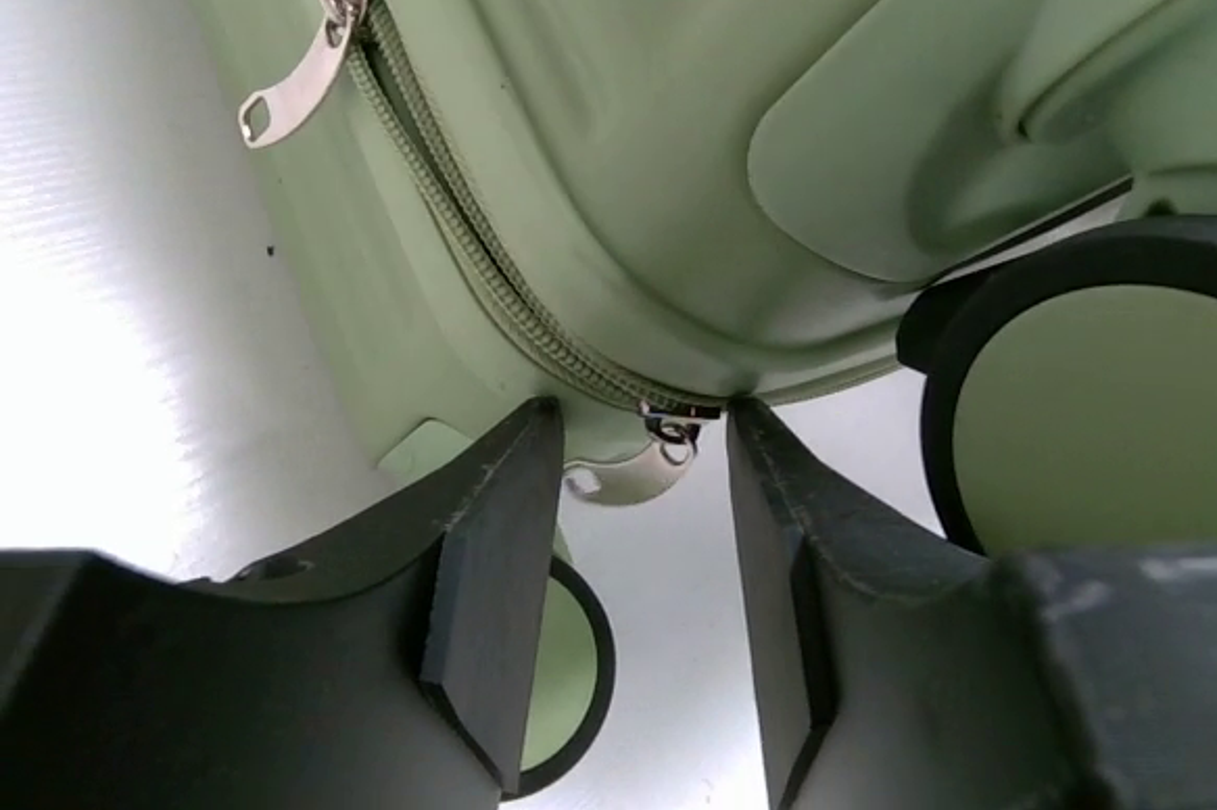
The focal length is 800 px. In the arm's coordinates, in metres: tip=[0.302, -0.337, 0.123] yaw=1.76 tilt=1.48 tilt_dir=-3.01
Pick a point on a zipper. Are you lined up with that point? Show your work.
Zipper: at (355, 40)
Spot straight below the gripper: (629, 399)
Error right in the image ~ -0.064 m
Error up in the image ~ 0.066 m
Image right, in the arm's axes = (cos(yaw), sin(yaw)) = (cos(1.76), sin(1.76)) = (-0.188, 0.982)
Image up, in the arm's axes = (-sin(yaw), cos(yaw)) = (-0.982, -0.188)
Move = error right * image right + error up * image up = -0.064 * (-0.188, 0.982) + 0.066 * (-0.982, -0.188) = (-0.053, -0.075) m
Goal = tip + move = (0.302, -0.337) + (-0.053, -0.075) = (0.249, -0.412) m
Distance to move = sqrt((-0.053)**2 + (-0.075)**2) = 0.092 m
Lined up (within 0.02 m)? 0.092 >= 0.02, so no
